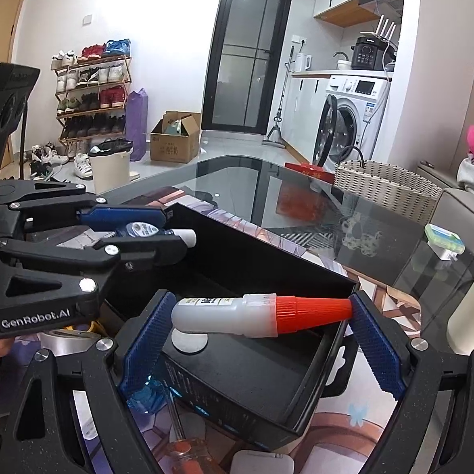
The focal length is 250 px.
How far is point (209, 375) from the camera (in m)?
0.153
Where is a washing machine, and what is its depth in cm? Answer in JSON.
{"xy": [356, 101], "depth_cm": 113.5}
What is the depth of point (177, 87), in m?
1.726
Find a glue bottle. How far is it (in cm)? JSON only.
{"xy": [253, 314], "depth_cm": 9.7}
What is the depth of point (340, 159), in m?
1.268
